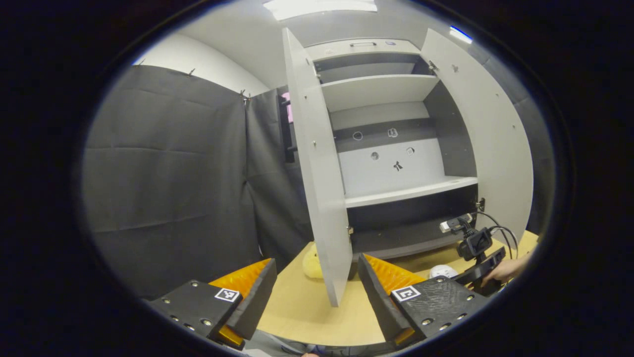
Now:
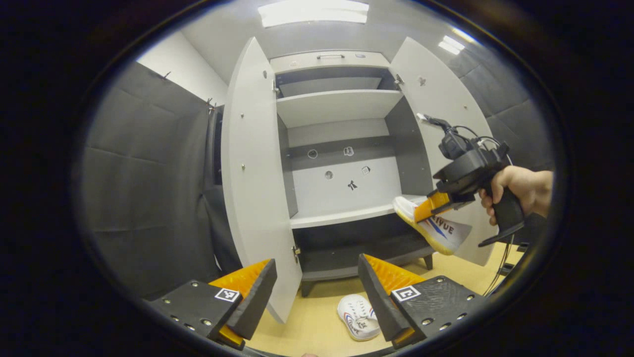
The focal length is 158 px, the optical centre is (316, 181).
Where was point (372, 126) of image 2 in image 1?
[412, 109]
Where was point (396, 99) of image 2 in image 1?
[432, 84]
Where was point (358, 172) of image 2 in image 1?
[403, 153]
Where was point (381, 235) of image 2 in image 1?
[424, 217]
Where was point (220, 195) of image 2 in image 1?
[265, 180]
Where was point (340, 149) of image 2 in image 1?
[383, 131]
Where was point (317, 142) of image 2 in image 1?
[362, 125]
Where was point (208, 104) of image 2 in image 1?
[242, 95]
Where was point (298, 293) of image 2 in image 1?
[349, 274]
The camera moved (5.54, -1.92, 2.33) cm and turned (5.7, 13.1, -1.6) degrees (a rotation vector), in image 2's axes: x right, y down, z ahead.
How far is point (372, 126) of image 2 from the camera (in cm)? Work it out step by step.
Match in image 1: (412, 109)
Lens distortion: too large to triangulate
Depth ~ 71.5 cm
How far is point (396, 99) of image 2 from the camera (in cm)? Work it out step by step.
Match in image 1: (432, 84)
Lens distortion: too large to triangulate
Depth ~ 51.0 cm
